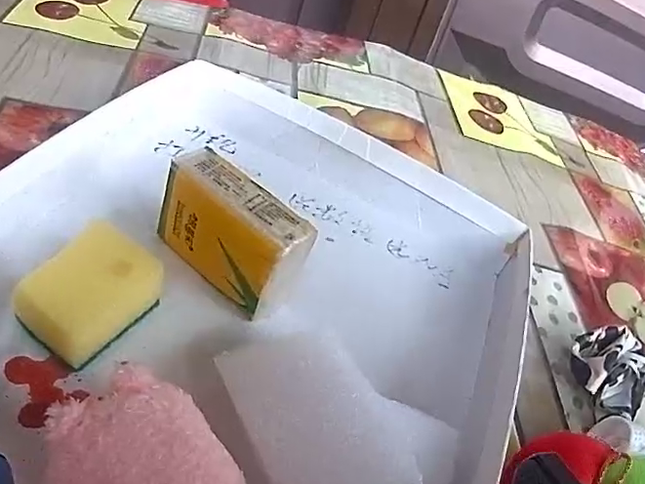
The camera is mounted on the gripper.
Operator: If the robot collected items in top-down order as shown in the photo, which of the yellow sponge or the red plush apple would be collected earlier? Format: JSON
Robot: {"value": "the yellow sponge"}
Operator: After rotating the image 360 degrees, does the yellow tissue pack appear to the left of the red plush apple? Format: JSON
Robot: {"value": "yes"}
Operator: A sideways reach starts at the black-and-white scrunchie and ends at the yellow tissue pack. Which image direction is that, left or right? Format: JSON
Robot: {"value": "left"}
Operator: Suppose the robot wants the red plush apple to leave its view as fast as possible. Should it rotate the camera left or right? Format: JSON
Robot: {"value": "left"}
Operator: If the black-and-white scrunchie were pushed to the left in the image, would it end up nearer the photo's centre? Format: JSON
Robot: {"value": "yes"}
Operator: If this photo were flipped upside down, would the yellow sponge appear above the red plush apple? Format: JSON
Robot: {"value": "no"}
